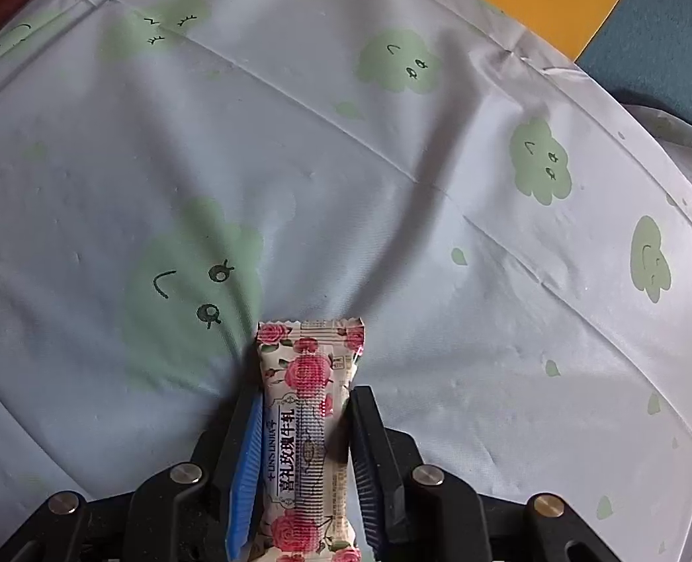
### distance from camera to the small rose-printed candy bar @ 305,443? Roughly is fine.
about 10 centimeters

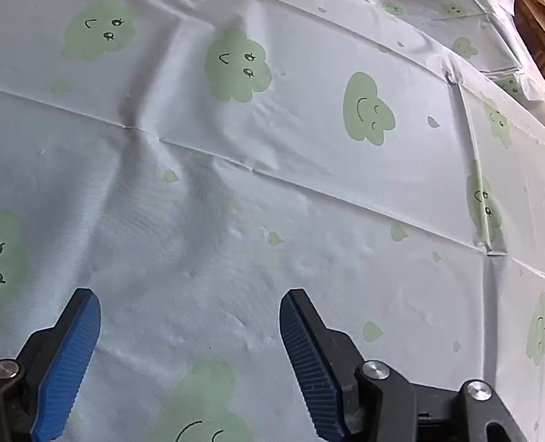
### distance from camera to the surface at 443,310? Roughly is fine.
about 21 centimeters

